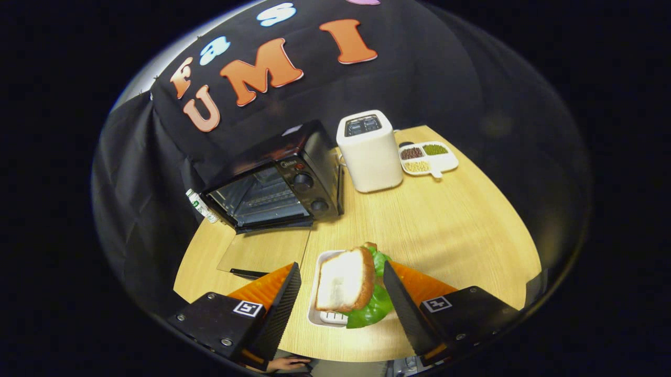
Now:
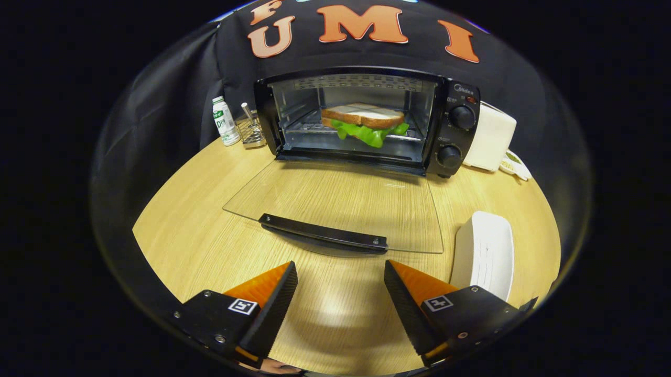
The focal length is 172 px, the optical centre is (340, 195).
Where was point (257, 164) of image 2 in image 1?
[230, 236]
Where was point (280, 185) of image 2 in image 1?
[245, 248]
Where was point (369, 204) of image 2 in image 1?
[283, 252]
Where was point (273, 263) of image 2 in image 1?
hidden
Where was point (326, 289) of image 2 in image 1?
hidden
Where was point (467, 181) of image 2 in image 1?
[363, 209]
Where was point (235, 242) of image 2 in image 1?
[230, 285]
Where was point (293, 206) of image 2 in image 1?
[250, 261]
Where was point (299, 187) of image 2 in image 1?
[251, 249]
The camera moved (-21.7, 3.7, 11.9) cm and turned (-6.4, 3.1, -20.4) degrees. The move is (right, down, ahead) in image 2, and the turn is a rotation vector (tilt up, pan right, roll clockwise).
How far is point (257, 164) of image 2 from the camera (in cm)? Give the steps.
Same point in image 1: (230, 236)
Lens distortion: too large to triangulate
Estimated depth: about 31.3 cm
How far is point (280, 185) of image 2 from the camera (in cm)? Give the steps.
Same point in image 1: (245, 248)
Lens distortion: too large to triangulate
Estimated depth: about 25.8 cm
